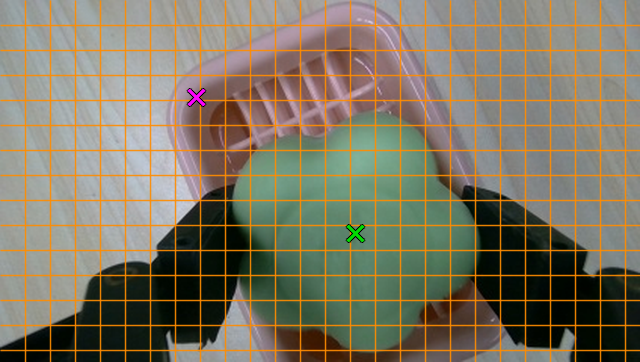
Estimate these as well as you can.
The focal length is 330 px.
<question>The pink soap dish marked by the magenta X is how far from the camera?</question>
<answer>4.2 inches</answer>
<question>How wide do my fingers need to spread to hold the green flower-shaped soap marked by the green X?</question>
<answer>2.0 inches</answer>
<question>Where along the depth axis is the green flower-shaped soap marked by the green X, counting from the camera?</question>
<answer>2.6 inches</answer>
